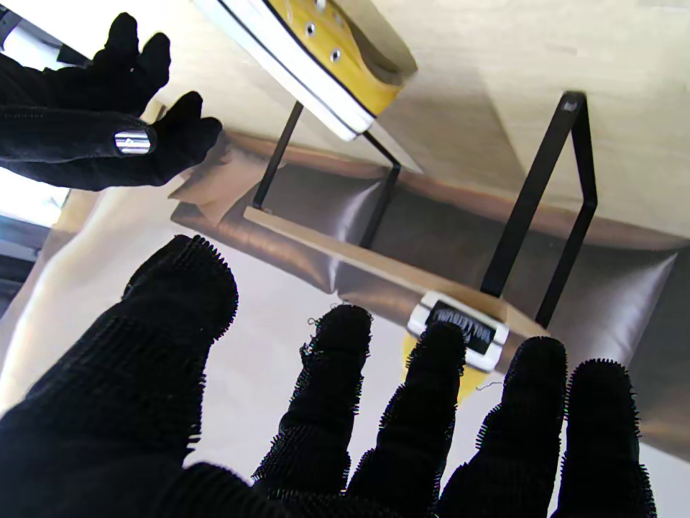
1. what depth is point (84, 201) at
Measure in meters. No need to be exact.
Approx. 0.95 meters.
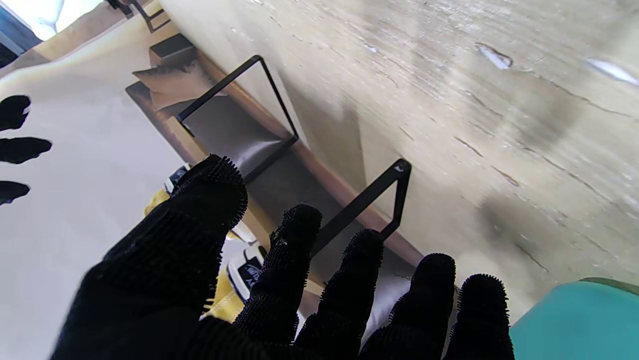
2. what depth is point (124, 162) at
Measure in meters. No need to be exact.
Approx. 0.61 meters.
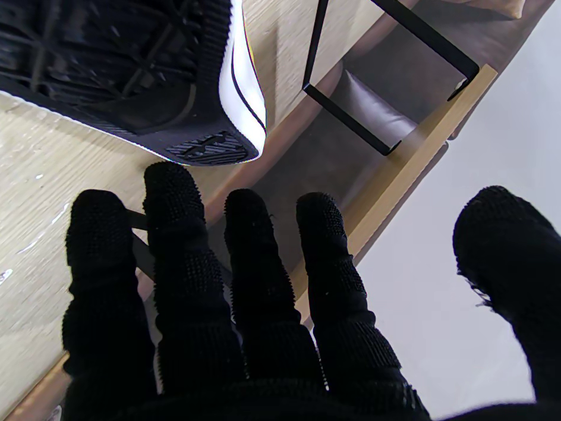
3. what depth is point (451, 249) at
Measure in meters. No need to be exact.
Approx. 0.45 meters.
